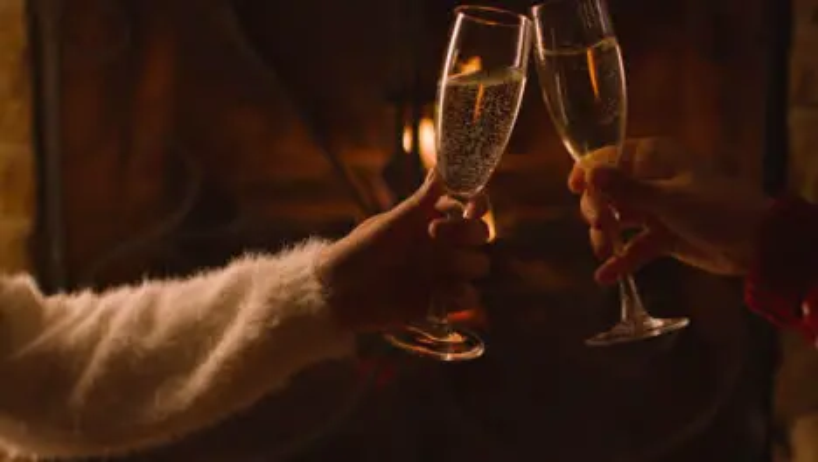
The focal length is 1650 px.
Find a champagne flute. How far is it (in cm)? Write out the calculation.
Location: (471, 142)
Endpoints: (432, 356), (495, 9)
Size in the image = √((495 − 432)² + (356 − 9)²) = 353 px
Real size ≈ 20.6 cm
Depth = focal length × real size / size in the image = 1650 × 20.6 / 353 = 96.3 cm
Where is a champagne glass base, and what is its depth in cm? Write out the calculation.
Location: (637, 331)
Endpoints: (586, 342), (689, 321)
Size in the image = √((689 − 586)² + (342 − 321)²) = 105 px
Real size ≈ 6.5 cm
Depth = focal length × real size / size in the image = 1650 × 6.5 / 105 = 102.1 cm
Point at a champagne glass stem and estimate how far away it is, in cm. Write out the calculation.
Location: (439, 301)
Endpoints: (439, 333), (457, 198)
Size in the image = √((457 − 439)² + (333 − 198)²) = 136 px
Real size ≈ 8.5 cm
Depth = focal length × real size / size in the image = 1650 × 8.5 / 136 = 103.1 cm
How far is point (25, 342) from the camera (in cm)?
107.6
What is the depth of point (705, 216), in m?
1.057
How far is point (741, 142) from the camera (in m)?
1.530
